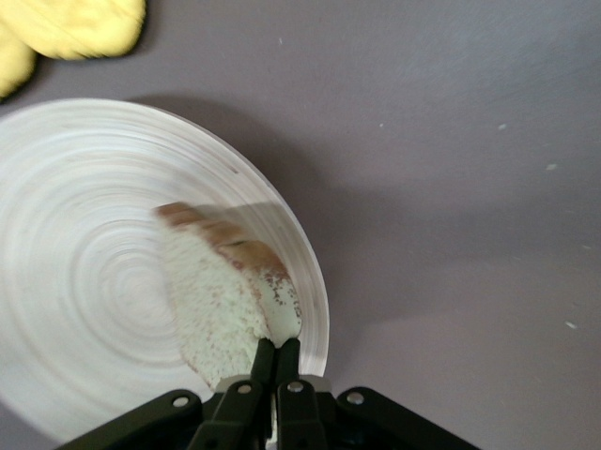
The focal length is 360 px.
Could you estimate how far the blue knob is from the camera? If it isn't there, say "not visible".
not visible
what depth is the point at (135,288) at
27.8 centimetres.
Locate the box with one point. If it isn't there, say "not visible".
not visible
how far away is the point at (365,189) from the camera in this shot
24.8 centimetres.
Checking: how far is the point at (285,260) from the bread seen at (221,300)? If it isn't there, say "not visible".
8.1 centimetres.
